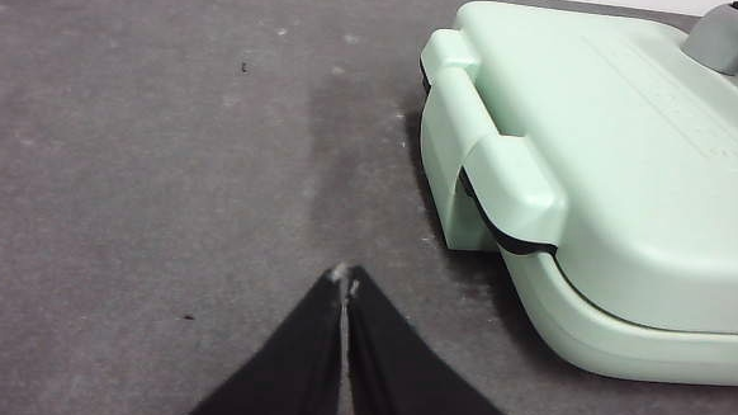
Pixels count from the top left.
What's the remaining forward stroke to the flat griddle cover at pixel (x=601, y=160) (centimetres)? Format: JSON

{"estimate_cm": 11.3}

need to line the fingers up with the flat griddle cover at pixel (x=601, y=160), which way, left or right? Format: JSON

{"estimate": "right"}

